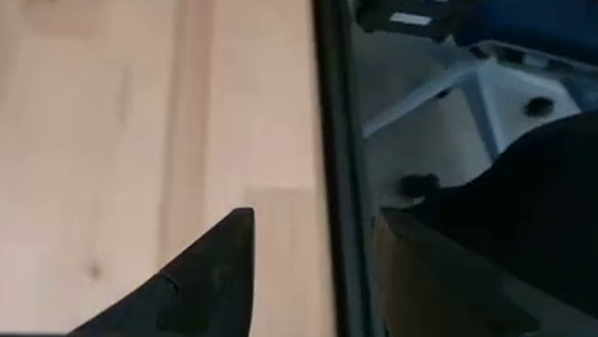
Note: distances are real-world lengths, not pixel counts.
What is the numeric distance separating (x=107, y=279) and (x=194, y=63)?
142mm

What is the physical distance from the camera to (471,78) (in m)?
1.328

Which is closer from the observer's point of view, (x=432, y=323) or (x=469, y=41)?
(x=432, y=323)

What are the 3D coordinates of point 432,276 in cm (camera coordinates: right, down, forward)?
(1.9, 1.6, 7.8)

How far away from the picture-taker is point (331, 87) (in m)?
0.344

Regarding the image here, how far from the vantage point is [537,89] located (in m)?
1.381

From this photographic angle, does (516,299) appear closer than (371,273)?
Yes

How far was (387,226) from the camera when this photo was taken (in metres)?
0.099

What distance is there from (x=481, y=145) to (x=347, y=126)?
3.872 feet

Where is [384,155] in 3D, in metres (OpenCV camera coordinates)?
(0.212, -0.034, 1.333)

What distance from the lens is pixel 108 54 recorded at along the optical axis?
12.16 inches

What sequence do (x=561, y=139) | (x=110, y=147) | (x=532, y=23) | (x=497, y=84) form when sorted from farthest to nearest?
1. (x=497, y=84)
2. (x=532, y=23)
3. (x=561, y=139)
4. (x=110, y=147)

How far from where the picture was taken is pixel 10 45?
29.2 cm

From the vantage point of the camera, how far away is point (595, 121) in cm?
65.8

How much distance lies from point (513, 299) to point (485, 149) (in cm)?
132.8

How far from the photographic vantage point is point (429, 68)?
4.741 feet

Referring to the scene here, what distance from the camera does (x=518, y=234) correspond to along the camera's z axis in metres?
0.541

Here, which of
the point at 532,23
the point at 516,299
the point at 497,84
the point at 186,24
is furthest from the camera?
the point at 497,84

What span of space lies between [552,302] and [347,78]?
11.53 inches

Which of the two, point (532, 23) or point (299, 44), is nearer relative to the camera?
point (299, 44)

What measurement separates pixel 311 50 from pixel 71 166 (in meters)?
0.176

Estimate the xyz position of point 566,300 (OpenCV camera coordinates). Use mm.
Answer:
(244, 120, 500)

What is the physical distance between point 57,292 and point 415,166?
1168mm
